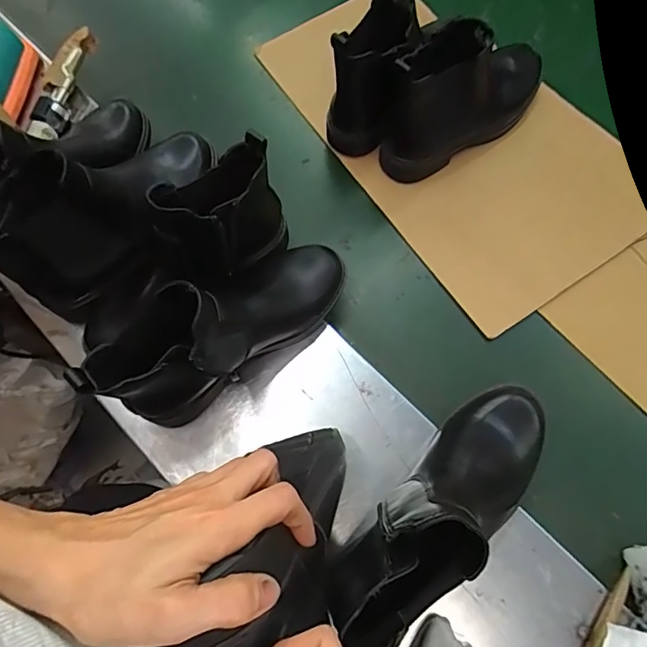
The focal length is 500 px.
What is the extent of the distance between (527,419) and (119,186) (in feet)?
1.54

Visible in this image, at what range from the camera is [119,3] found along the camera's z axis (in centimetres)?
85.7

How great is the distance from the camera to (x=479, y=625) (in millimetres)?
454

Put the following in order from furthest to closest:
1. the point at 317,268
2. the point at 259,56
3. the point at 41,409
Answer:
the point at 41,409 → the point at 259,56 → the point at 317,268

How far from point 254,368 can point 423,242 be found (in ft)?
0.87

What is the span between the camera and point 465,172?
2.139 ft

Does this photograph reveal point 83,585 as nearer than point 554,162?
Yes

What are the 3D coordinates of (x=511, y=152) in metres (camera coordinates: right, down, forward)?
(0.247, -0.223, 0.661)

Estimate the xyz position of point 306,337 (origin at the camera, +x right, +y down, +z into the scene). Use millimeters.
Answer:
(-19, 15, 541)

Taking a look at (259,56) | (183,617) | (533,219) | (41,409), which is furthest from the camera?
(41,409)

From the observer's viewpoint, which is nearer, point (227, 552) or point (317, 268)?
point (227, 552)

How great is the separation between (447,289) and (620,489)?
0.30 m

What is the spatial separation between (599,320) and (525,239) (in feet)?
0.42

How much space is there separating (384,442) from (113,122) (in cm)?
47.6

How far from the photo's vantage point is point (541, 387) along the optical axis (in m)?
0.63

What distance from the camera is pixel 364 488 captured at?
49.1 cm

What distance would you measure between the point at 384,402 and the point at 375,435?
0.04m

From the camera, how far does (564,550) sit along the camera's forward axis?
470 mm

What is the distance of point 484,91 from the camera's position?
0.57 metres

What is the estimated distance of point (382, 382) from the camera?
52.9cm

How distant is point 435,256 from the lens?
0.62 meters

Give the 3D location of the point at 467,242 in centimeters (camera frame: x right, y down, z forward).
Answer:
(17.8, -10.0, 62.5)

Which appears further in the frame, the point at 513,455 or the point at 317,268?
the point at 317,268
